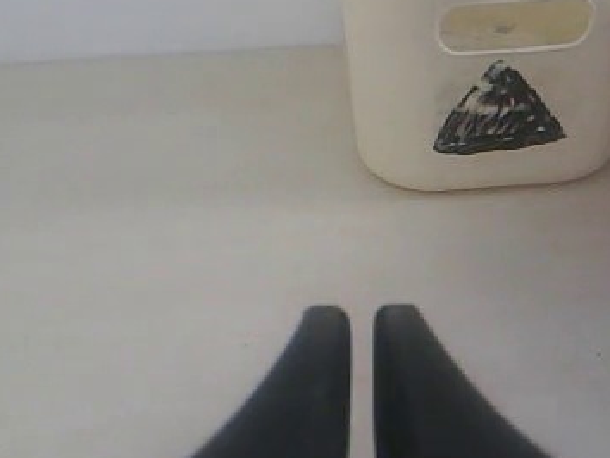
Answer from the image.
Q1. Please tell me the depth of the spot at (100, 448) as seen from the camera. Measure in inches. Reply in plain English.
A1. The camera is separated from the spot at (100, 448) by 14.1 inches.

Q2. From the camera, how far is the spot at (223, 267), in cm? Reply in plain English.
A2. The distance between the lens and the spot at (223, 267) is 44.7 centimeters.

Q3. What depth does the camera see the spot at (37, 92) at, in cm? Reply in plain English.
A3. The depth of the spot at (37, 92) is 62.8 centimeters.

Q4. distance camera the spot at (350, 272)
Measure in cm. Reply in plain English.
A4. The spot at (350, 272) appears at a camera distance of 43.8 centimeters.

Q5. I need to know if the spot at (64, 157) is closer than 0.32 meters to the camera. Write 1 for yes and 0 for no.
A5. 0

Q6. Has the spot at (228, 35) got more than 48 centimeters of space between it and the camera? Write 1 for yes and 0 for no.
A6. 1

